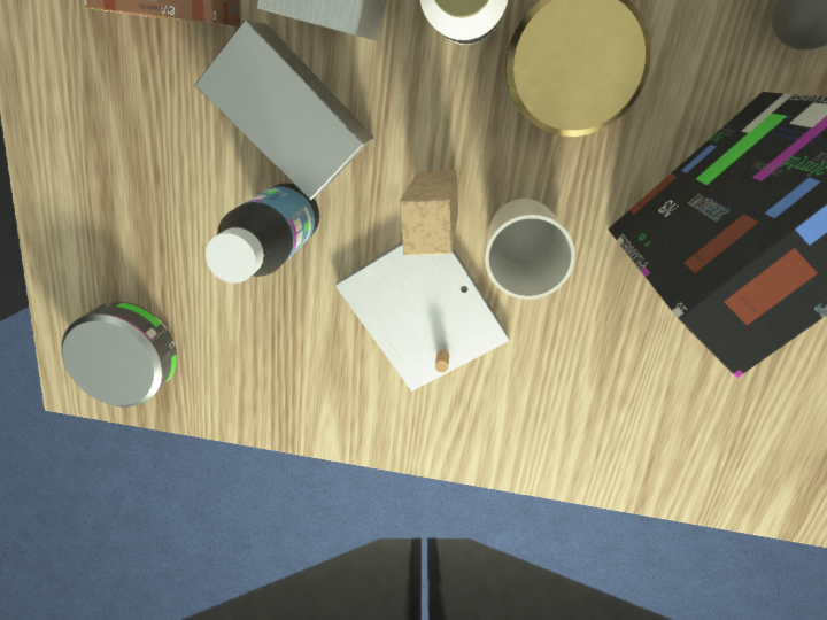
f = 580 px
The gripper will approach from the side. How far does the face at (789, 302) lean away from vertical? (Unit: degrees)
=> 90
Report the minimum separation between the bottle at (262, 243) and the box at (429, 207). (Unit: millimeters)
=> 76
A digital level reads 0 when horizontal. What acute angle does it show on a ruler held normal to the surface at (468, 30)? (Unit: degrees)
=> 22
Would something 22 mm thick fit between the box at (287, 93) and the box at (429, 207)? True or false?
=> true
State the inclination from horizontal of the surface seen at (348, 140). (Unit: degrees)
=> 1
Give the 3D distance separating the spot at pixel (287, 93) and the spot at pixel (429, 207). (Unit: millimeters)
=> 127
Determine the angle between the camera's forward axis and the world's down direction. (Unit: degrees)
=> 24
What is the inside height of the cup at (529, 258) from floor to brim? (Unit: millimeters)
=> 60
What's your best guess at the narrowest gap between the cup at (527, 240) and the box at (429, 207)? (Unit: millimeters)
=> 21
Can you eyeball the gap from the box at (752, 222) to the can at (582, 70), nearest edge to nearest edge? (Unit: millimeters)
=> 59
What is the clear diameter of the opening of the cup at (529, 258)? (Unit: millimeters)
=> 51
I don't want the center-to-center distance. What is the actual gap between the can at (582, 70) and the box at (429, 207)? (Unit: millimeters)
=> 57
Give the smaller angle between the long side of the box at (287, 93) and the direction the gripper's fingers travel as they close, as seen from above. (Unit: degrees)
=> 46
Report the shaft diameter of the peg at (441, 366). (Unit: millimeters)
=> 10
